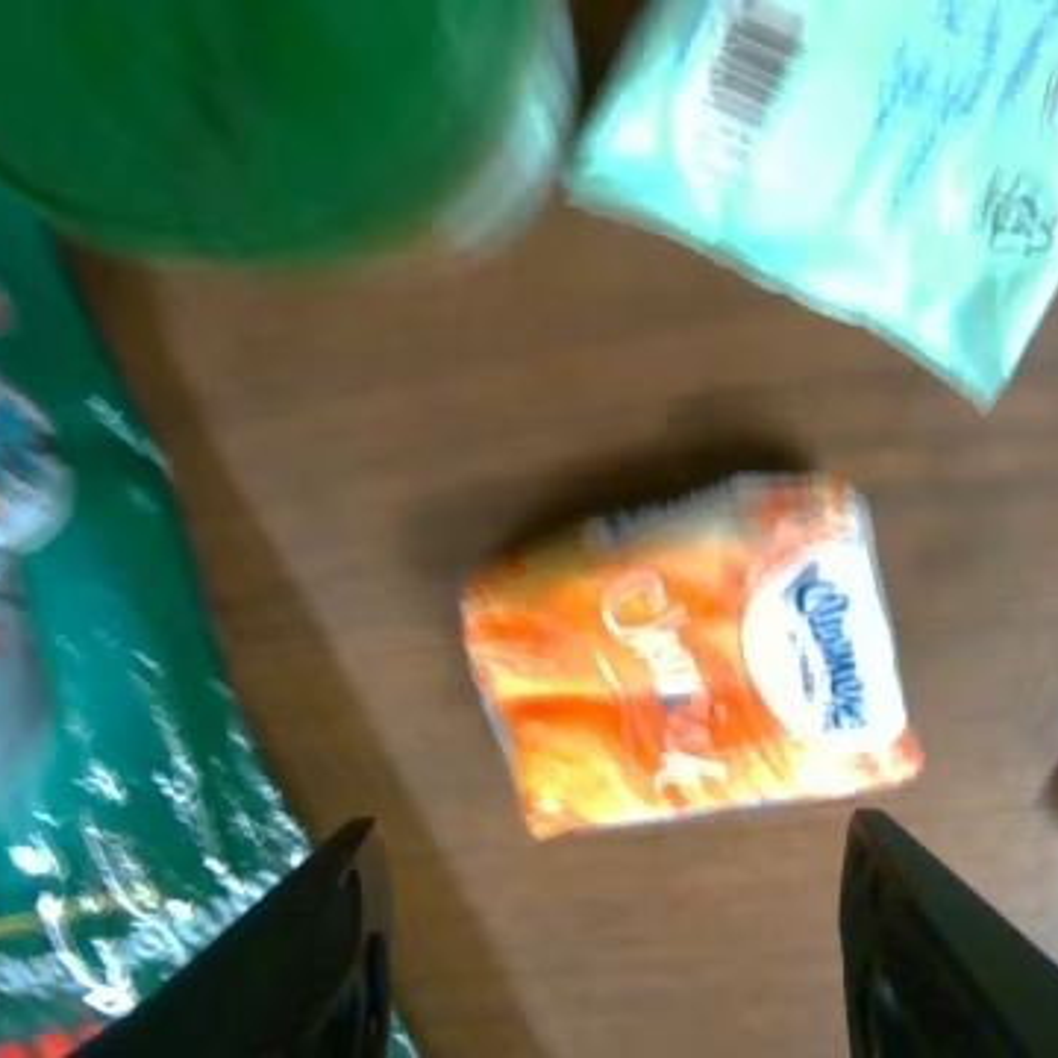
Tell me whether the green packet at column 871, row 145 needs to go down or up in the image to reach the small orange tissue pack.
down

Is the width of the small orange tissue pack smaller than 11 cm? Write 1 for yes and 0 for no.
1

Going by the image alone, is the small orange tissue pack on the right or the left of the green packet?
left

